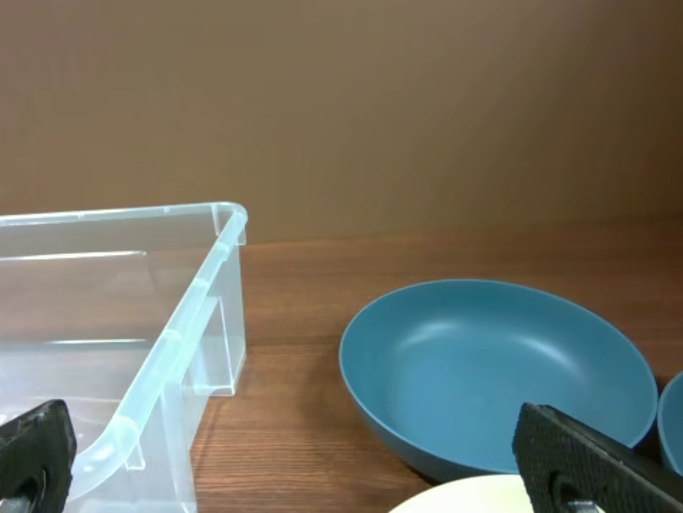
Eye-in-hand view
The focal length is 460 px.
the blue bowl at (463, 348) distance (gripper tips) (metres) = 0.329
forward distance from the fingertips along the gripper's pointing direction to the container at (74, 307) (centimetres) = 30.1
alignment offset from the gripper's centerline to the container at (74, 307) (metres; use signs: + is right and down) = (-0.220, 0.153)
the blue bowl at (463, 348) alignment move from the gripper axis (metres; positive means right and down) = (0.132, 0.164)
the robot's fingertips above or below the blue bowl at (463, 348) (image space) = below
